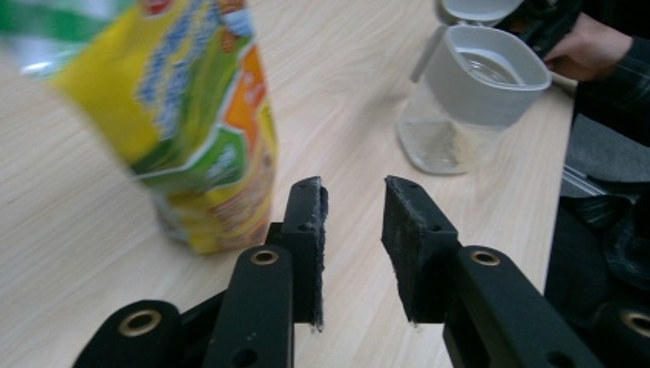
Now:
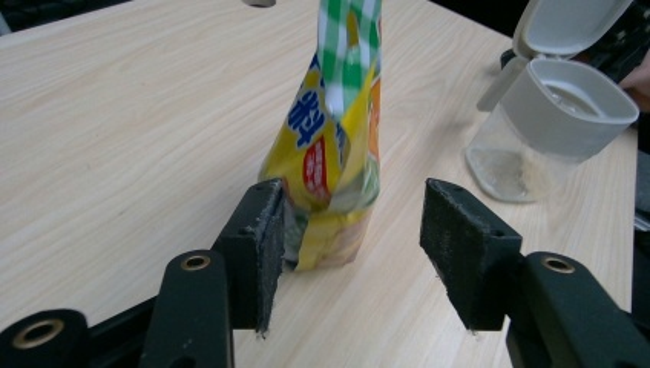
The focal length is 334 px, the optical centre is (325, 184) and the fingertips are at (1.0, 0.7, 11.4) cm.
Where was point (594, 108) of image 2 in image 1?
[514, 75]
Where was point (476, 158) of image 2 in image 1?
[407, 131]
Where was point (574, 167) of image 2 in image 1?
[497, 137]
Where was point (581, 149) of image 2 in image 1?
[500, 118]
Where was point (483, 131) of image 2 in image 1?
[413, 103]
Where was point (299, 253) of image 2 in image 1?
[188, 235]
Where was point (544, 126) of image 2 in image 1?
[462, 96]
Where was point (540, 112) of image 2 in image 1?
[457, 82]
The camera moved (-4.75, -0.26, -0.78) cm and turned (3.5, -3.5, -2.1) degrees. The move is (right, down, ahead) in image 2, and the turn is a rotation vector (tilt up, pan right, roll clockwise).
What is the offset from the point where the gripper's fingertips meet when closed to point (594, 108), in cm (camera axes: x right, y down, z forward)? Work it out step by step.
In image 1: (514, 75)
Lens distortion: small
With the camera's turn undone = (514, 75) rotated by (-3.5, 3.5, 2.1) degrees = (542, 101)
Disparity in x = 542 − 594 = -52 px
Pixels from centre = 542 − 325 = 217 px
Depth = (focal length × move right − pixels from centre × move ahead) ÷ disparity = (334 × (-4.75) − 217 × (-0.78)) ÷ (-52) = (-1586.5 − (-169.26)) ÷ (-52) = -1417.24 ÷ (-52) = 27.3 cm
Right of the camera ≈ 22.2 cm
Down from the camera ≈ -6.3 cm
Offset = (right, down, depth) − fingertips = (22.2, -6.3, 27.3) − (1.0, 0.7, 11.4) = (21.2, -7.0, 15.9) cm
Between the fingers? no
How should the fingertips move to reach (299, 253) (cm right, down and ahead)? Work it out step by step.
In image 1: (188, 235)
Lens distortion: small
With the camera's turn undone = (188, 235) rotated by (-3.5, 3.5, 2.1) degrees = (208, 250)
Disparity in x = 208 − 299 = -91 px
Pixels from centre = 208 − 325 = -117 px
Depth = (focal length × move right − pixels from centre × move ahead) ÷ disparity = (334 × (-4.75) − (-117) × (-0.78)) ÷ (-91) = (-1586.5 − 91.26) ÷ (-91) = -1677.76 ÷ (-91) = 18.4 cm
Right of the camera = (x − centre x) × depth ÷ focal length = (299 − 325) × 18.4 ÷ 334 = -1.4 cm
Down from the camera = (y − centre y) × depth ÷ focal length = (253 − 184) × 18.4 ÷ 334 = 3.8 cm
Offset = (right, down, depth) − fingertips = (-1.4, 3.8, 18.4) − (1.0, 0.7, 11.4) = (-2.4, 3.1, 7.0) cm
Between the fingers? no
